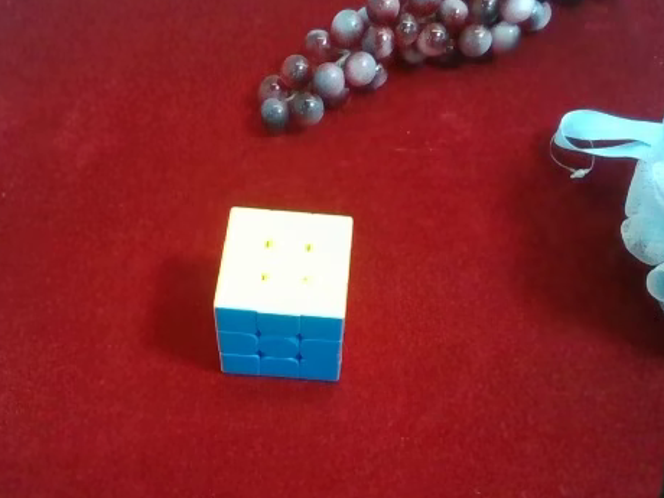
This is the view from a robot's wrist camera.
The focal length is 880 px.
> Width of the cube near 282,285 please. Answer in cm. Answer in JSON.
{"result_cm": 5.4}
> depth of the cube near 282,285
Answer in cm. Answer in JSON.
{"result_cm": 37.4}
